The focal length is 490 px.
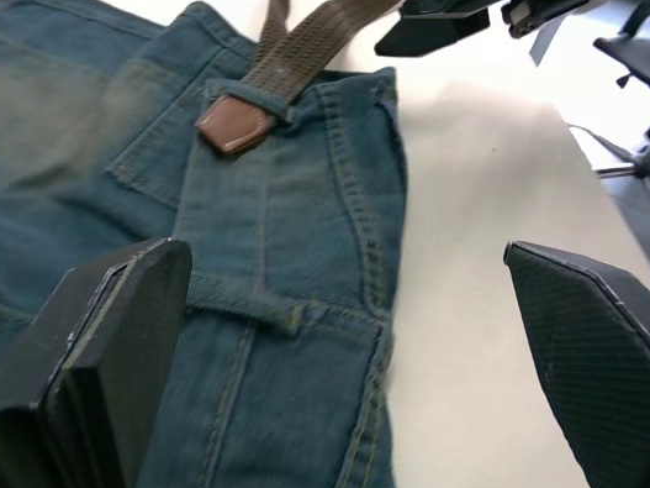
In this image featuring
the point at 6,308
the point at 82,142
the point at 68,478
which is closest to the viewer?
the point at 68,478

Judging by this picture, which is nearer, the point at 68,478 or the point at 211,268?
the point at 68,478

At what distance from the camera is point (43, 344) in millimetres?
61

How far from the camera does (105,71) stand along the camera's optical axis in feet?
1.00

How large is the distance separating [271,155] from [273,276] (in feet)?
0.26

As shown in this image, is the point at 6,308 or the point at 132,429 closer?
the point at 132,429

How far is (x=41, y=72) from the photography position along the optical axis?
30.1cm

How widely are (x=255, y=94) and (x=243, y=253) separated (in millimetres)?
106

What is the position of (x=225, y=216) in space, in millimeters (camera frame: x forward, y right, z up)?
(237, -49, 13)

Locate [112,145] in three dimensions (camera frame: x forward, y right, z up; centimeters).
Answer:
(25.4, -11.2, 5.2)

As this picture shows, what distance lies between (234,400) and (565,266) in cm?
13.9

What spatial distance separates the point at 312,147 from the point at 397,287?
92 millimetres

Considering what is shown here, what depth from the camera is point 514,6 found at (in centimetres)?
24.5

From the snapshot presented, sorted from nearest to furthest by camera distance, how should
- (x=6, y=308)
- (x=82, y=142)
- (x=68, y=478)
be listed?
(x=68, y=478) < (x=6, y=308) < (x=82, y=142)

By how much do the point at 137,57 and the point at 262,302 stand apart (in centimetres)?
18.8

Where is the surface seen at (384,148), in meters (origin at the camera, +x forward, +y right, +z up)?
(0.281, 0.034, 0.055)

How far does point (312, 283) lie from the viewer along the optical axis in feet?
0.74

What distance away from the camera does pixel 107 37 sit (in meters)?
0.33

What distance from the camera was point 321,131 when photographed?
0.929 feet

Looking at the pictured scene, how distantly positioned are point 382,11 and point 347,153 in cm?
12.2

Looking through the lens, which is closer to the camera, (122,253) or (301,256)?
(122,253)

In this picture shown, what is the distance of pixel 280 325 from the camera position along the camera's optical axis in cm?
20.7

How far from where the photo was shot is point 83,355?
59 millimetres
